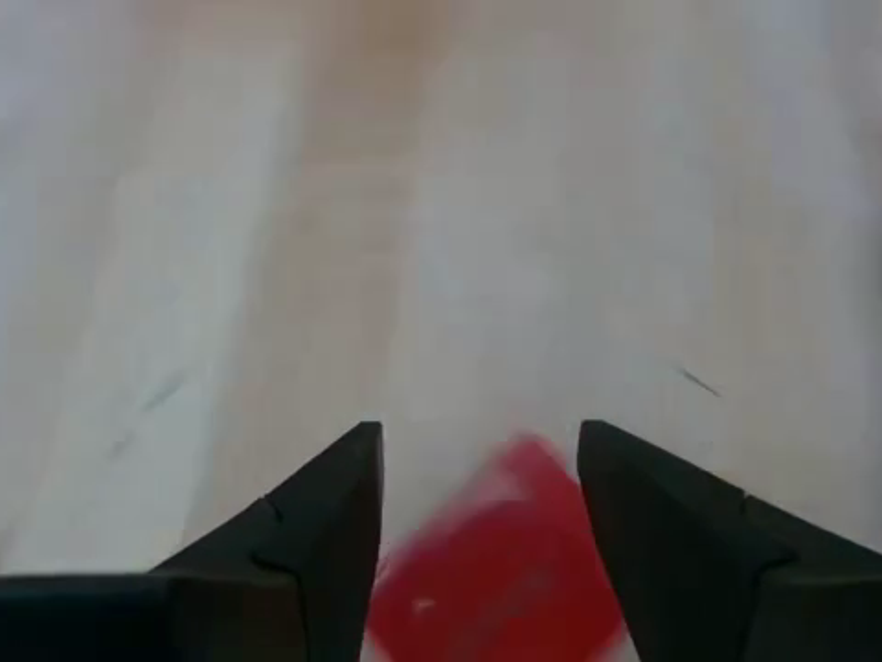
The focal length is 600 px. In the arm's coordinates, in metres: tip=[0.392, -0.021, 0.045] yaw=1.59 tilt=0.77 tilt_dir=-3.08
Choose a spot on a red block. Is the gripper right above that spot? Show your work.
Red block: at (489, 589)
Where the gripper would land: (472, 488)
Error right in the image ≈ 0.004 m
Error up in the image ≈ -0.024 m
Image right, in the arm's axes = (cos(yaw), sin(yaw)) = (cos(1.59), sin(1.59)) = (-0.019, 1.000)
Image up, in the arm's axes = (-sin(yaw), cos(yaw)) = (-1.000, -0.019)
Move = error right × image right + error up × image up = 0.004 × (-0.019, 1.000) + (-0.024) × (-1.000, -0.019) = (0.024, 0.004) m
Goal = tip + move = (0.392, -0.021) + (0.024, 0.004) = (0.416, -0.017) m
Length of the move = √(0.024² + 0.004²) = 0.024 m
Lined up (within 0.02 m)? 0.024 ≥ 0.02, so no
